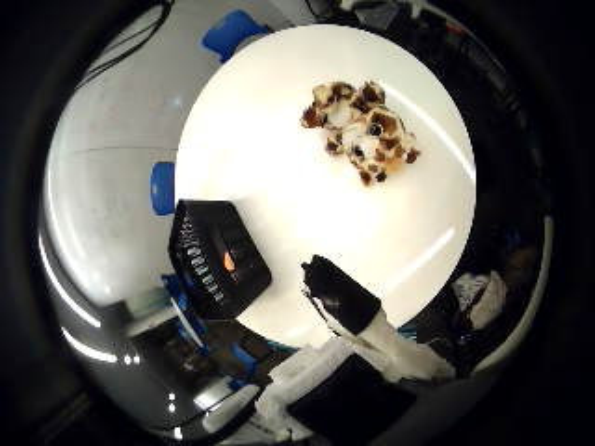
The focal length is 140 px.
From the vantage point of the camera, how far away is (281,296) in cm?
33.1

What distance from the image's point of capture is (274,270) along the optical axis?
32.8 centimetres

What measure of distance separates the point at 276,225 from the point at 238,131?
28.0cm

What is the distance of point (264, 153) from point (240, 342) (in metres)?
2.29

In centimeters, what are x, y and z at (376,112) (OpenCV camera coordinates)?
(9.2, -12.0, 11.8)

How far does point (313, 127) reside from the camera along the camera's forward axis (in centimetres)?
18.5

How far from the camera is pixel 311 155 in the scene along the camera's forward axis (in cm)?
24.5

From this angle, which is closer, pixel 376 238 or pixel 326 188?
pixel 376 238

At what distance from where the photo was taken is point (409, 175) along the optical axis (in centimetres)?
16.9

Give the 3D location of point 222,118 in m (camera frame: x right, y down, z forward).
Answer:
(-0.235, -0.330, 0.361)

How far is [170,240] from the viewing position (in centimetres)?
37.0

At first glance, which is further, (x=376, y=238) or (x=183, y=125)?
(x=183, y=125)

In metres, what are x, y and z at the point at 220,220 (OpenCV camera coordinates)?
(-0.166, 0.002, 0.293)

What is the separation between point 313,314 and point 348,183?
0.982ft

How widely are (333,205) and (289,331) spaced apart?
0.38 meters

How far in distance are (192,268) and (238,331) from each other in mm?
2743

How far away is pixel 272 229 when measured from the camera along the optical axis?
31.3cm

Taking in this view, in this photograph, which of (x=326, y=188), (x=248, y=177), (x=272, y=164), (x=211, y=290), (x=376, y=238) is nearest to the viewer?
(x=376, y=238)

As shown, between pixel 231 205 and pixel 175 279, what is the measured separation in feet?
6.85

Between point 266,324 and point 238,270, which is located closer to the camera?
point 238,270

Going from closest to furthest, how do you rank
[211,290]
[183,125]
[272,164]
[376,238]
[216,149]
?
[376,238], [272,164], [216,149], [211,290], [183,125]

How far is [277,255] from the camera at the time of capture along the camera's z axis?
1.035 ft

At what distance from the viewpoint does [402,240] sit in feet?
0.62
